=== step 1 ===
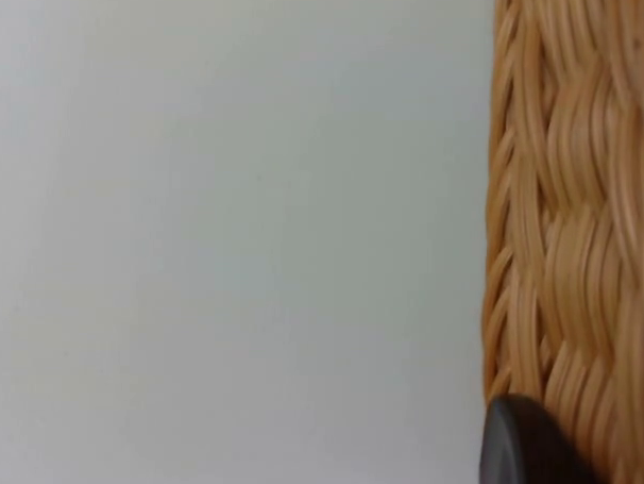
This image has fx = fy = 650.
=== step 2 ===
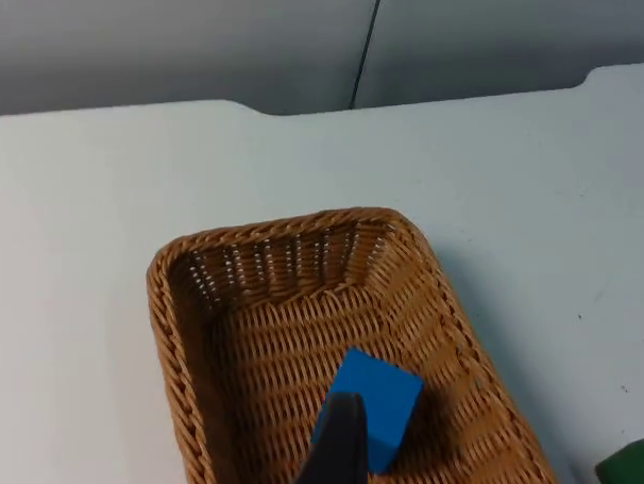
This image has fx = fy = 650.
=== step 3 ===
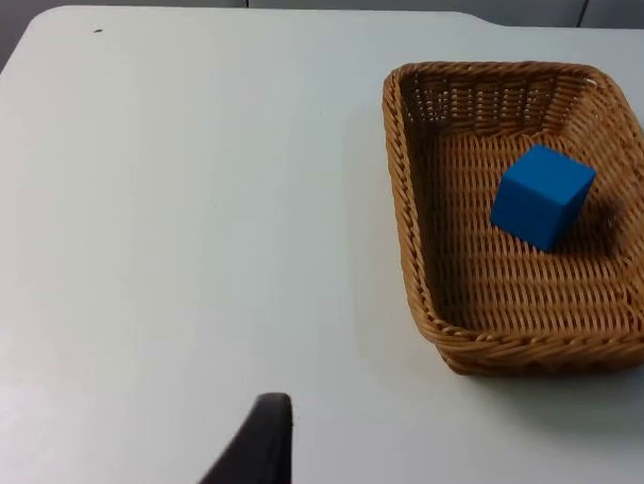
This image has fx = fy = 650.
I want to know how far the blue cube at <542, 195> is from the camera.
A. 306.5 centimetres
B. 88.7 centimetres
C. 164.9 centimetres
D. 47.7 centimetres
D. 47.7 centimetres
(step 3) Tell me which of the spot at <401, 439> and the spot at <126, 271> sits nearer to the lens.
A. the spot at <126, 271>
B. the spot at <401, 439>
B. the spot at <401, 439>
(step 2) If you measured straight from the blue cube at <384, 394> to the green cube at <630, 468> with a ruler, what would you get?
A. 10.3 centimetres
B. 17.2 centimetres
B. 17.2 centimetres
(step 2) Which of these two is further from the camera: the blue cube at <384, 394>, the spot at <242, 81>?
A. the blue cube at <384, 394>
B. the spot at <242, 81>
B. the spot at <242, 81>
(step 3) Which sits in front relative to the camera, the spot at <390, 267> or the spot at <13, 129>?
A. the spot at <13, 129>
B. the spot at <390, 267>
B. the spot at <390, 267>
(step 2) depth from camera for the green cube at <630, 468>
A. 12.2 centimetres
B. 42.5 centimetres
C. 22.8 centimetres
B. 42.5 centimetres
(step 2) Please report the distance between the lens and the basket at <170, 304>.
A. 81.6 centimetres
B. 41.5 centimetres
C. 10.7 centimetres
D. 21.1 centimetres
B. 41.5 centimetres
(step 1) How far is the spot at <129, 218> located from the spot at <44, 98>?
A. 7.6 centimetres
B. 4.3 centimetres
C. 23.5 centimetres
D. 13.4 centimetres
B. 4.3 centimetres
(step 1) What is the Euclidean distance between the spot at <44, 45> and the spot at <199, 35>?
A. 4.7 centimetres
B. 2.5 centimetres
A. 4.7 centimetres
